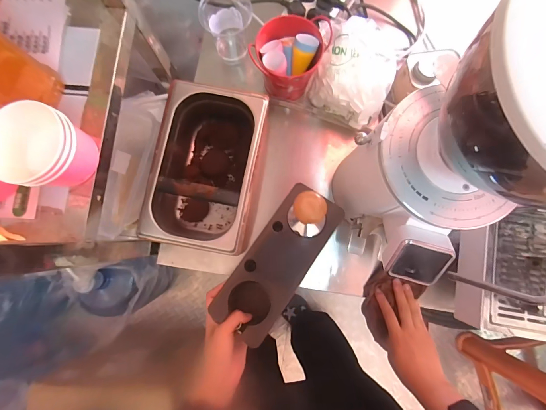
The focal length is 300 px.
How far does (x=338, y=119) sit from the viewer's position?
0.563 meters

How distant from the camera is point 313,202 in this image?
38.8 cm

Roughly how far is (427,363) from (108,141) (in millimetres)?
588

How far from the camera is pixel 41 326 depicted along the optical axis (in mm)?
1164

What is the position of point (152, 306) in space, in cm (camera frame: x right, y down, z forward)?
(-53.2, 44.4, 132.4)

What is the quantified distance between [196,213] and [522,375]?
119.8cm

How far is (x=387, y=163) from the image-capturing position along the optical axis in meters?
0.328

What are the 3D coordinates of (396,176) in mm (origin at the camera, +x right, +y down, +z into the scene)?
(135, -32, 326)

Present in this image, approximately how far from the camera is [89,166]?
0.352 metres

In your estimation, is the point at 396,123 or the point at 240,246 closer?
the point at 396,123

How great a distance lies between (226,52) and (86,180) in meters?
0.400

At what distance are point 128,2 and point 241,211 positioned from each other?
0.321m

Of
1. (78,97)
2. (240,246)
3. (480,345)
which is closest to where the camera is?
(78,97)

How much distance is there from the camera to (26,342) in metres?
1.117

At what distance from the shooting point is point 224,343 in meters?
0.431

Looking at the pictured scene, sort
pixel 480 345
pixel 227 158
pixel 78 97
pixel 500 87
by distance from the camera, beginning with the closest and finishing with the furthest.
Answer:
pixel 500 87
pixel 78 97
pixel 227 158
pixel 480 345

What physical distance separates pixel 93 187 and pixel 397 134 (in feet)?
1.183

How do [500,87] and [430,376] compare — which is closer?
[500,87]

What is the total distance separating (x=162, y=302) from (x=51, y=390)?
534 mm

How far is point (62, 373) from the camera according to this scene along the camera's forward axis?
0.856m

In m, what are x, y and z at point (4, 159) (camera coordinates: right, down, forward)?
(-0.280, -0.047, 0.308)

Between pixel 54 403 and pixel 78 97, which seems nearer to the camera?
pixel 78 97

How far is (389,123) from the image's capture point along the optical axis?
0.329 m
